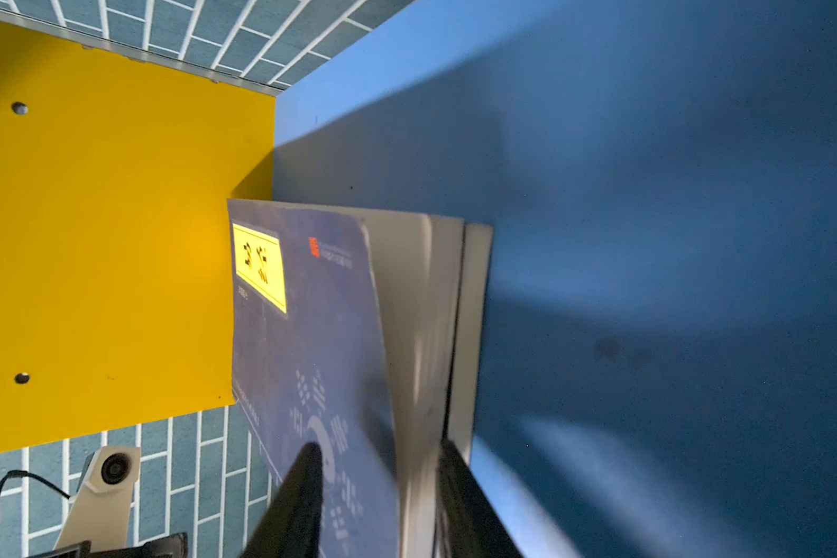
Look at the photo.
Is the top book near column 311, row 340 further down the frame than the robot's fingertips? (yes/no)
no
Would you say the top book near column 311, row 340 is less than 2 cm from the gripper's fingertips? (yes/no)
no
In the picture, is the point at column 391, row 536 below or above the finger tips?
below
